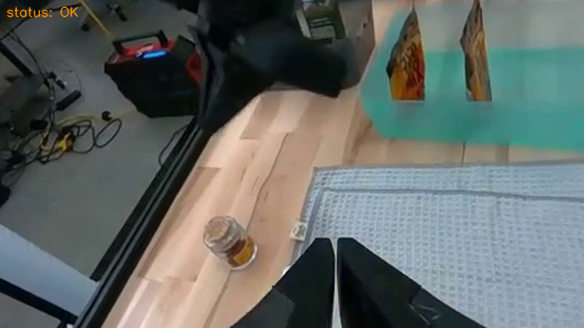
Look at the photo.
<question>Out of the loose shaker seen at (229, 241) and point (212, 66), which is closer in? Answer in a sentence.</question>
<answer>The closer one is point (212, 66).</answer>
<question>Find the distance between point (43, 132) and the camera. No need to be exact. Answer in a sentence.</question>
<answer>Point (43, 132) sits about 108 inches away.</answer>
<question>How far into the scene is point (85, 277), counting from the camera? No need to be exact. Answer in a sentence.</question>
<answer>The depth is 58 inches.</answer>
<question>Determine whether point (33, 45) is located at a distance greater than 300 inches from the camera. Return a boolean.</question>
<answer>false</answer>
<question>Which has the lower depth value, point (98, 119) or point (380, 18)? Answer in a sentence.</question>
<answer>That would be point (380, 18).</answer>
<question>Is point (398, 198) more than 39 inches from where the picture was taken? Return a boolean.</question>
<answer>false</answer>
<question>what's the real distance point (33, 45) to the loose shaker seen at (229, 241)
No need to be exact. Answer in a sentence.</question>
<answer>The distance is about 179 inches.</answer>
